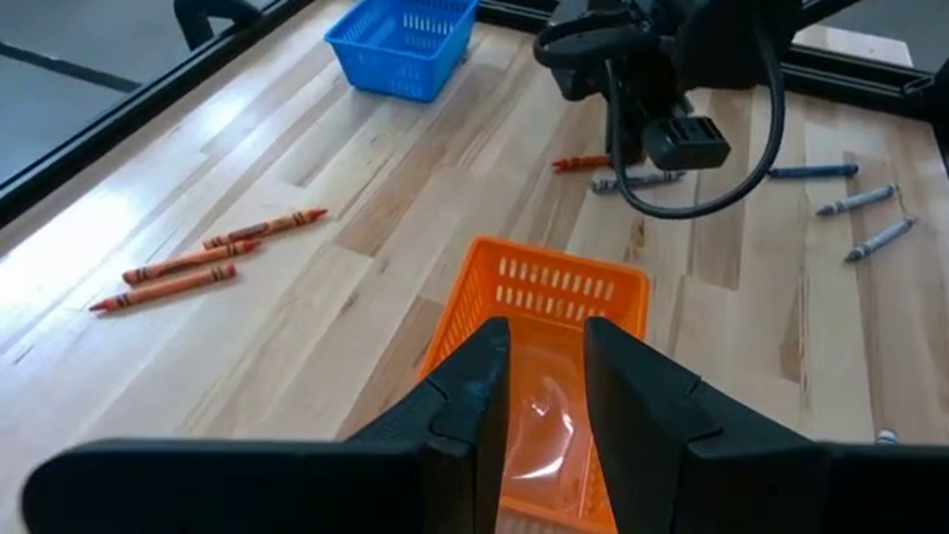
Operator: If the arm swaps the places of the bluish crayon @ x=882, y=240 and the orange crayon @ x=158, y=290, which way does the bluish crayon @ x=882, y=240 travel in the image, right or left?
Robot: left
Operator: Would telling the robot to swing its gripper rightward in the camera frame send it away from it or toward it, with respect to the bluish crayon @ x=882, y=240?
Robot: toward it
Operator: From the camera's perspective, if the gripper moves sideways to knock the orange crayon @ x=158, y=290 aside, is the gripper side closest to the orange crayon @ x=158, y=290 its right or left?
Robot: left
